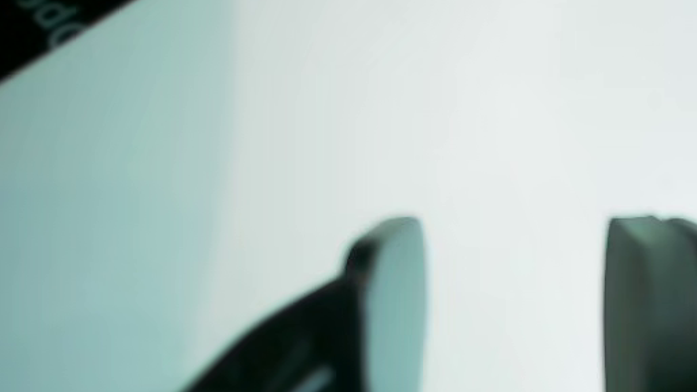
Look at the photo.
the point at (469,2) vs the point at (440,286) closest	the point at (440,286)
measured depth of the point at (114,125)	8 inches
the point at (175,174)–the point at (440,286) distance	3 inches
